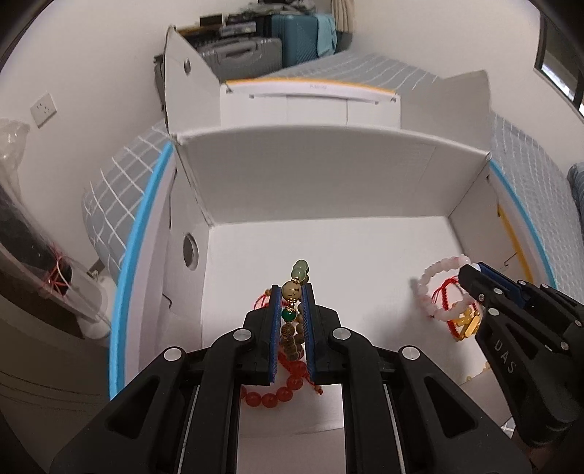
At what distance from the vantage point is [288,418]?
147mm

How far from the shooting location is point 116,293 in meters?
0.084

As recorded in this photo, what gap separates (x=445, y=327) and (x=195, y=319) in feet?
0.828

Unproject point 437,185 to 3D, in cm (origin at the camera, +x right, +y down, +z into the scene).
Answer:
(17.0, -6.3, 21.5)

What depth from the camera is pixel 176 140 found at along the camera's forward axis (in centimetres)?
14.8

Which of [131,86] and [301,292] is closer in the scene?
[301,292]

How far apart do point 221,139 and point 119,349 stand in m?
0.157

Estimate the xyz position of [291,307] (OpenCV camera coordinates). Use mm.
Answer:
(0, 36, 117)

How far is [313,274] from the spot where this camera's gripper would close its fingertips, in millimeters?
92

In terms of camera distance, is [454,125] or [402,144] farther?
[454,125]

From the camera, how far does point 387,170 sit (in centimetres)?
19.7

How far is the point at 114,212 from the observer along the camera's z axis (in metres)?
0.262

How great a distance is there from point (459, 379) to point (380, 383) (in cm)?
21.6

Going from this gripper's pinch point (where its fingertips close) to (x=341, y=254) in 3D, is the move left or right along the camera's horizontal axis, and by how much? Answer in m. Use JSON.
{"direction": "right", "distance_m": 0.054}

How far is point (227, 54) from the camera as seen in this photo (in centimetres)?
51.6

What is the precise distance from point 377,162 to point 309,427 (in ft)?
0.805

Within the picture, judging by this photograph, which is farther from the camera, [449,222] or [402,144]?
[449,222]

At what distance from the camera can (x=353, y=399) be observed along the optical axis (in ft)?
0.153

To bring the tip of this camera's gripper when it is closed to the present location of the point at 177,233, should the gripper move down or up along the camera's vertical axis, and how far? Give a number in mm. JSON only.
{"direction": "up", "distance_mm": 40}

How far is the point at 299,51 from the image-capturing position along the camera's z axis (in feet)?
2.272

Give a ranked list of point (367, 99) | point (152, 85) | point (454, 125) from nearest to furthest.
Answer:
point (454, 125) → point (367, 99) → point (152, 85)

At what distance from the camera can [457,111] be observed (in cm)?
20.8

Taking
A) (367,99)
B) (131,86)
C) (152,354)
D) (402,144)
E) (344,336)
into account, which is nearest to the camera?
(344,336)

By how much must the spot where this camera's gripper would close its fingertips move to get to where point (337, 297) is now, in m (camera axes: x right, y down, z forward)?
(0.045, 0.021, 0.077)

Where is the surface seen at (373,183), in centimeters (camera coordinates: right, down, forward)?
(8.5, -5.7, 21.1)

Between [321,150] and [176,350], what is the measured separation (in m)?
0.172

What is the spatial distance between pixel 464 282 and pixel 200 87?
336 mm
